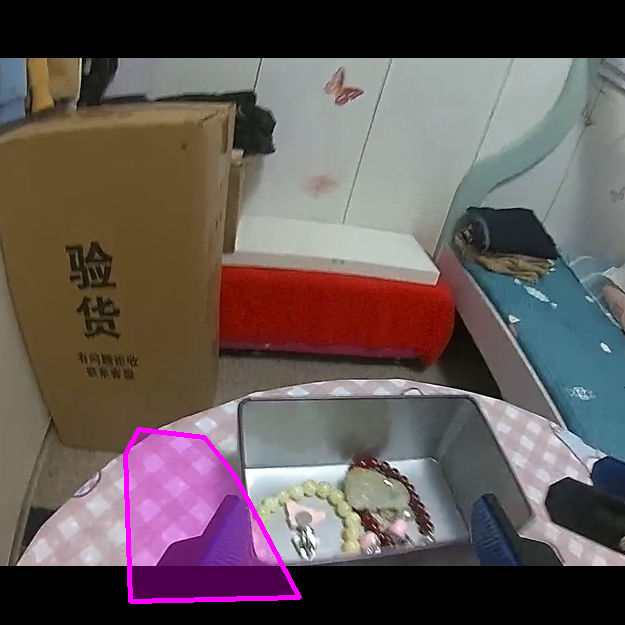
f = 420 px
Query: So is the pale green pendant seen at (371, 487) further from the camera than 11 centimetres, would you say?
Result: yep
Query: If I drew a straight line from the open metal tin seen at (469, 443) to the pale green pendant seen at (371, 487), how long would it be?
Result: It's about 6.9 centimetres.
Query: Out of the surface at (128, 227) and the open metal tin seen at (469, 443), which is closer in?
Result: the open metal tin seen at (469, 443)
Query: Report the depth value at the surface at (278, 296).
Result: It's roughly 124.4 centimetres from the lens.
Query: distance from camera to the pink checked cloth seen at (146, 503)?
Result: Approximately 22.3 centimetres.
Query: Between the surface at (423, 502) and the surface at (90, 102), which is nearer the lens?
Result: The surface at (423, 502), it seems.
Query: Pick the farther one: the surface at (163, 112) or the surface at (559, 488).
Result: The farther one is the surface at (163, 112).
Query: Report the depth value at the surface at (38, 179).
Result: The surface at (38, 179) sits about 62.2 centimetres away.
